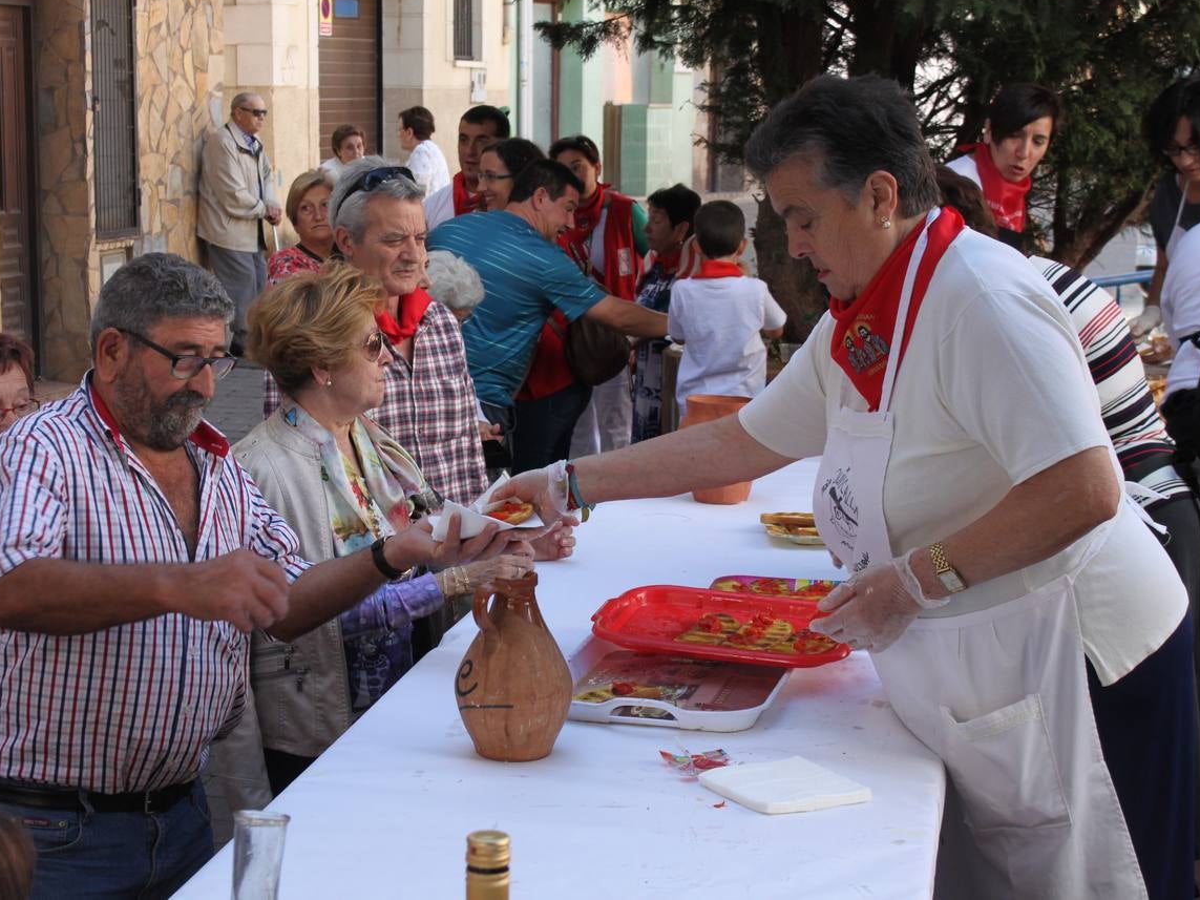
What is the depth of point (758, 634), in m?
2.928
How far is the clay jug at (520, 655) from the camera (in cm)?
239.1
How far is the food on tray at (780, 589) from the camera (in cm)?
328.5
